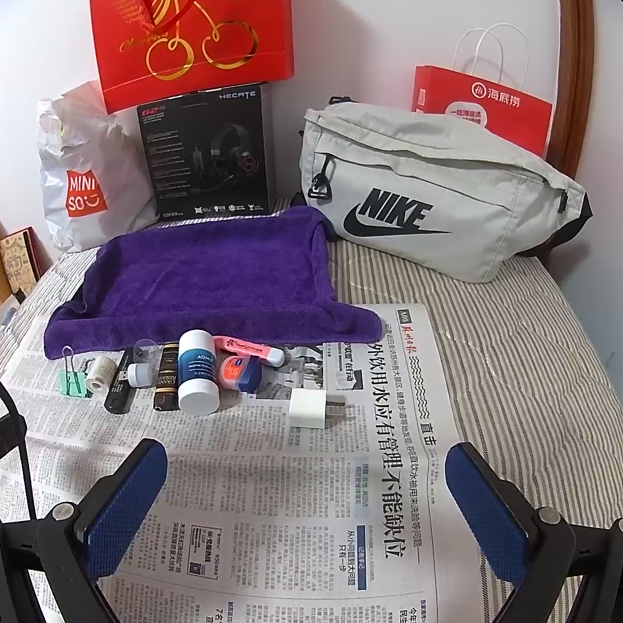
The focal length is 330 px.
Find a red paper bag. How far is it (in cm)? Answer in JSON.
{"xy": [514, 115], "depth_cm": 34.1}
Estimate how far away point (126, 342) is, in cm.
32.3
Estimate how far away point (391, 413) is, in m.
0.272
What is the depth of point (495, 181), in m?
0.308
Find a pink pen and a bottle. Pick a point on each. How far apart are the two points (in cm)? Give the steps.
Pink pen: pixel (272, 355), depth ≈ 30.8 cm
Bottle: pixel (198, 364), depth ≈ 27.2 cm
Gap in the image plane ≈ 6.2 cm
Depth gap = 30.8 - 27.2 = 3.6 cm
Straight-line distance = sqrt(gap in the image plane^2 + depth gap^2) = sqrt(6.2^2 + 3.6^2) = 7.2 cm
